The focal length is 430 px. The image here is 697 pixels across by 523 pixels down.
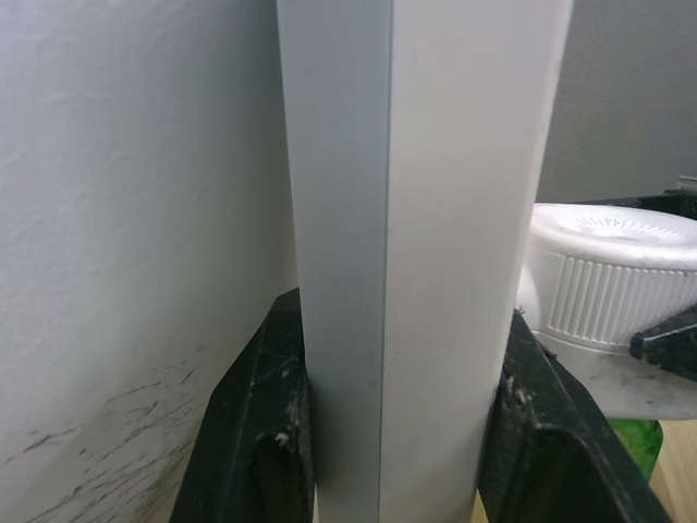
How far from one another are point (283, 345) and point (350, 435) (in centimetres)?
1.7

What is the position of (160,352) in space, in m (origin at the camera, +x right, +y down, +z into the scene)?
(-0.037, 0.018, 0.085)

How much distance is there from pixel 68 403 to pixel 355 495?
5.2 cm

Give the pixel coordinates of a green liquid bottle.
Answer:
[638,440]

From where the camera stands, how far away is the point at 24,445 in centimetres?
7.1

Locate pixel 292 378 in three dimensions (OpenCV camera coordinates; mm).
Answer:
(-8, 17, 62)

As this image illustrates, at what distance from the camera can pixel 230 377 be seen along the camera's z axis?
6.3 cm

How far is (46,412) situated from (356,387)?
54mm

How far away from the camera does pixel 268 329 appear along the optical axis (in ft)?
0.23

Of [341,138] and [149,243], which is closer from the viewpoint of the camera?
[341,138]

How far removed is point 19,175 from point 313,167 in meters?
0.04

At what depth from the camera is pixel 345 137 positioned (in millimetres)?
52

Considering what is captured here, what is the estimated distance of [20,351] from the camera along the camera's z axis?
6.6 cm

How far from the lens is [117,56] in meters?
0.07

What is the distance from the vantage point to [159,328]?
8.4cm

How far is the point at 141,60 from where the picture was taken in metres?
0.07

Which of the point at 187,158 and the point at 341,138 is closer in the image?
the point at 341,138

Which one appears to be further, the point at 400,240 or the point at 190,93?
the point at 190,93
